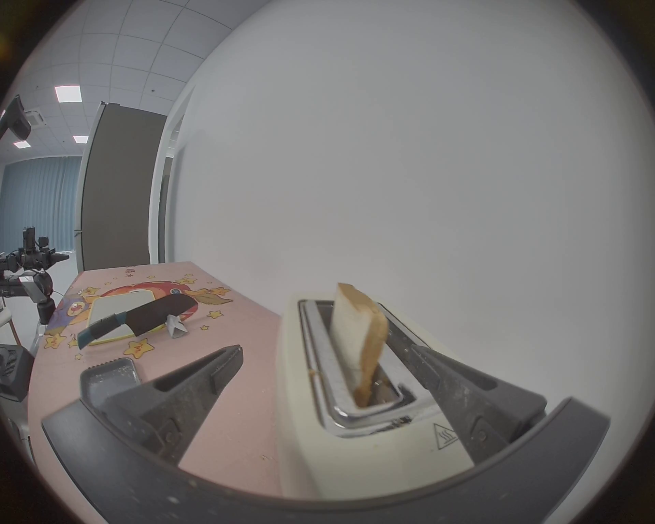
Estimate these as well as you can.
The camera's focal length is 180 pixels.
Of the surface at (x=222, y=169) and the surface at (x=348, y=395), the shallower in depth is the surface at (x=348, y=395).
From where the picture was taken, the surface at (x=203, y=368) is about 61 mm away.
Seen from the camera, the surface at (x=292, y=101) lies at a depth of 388 mm.
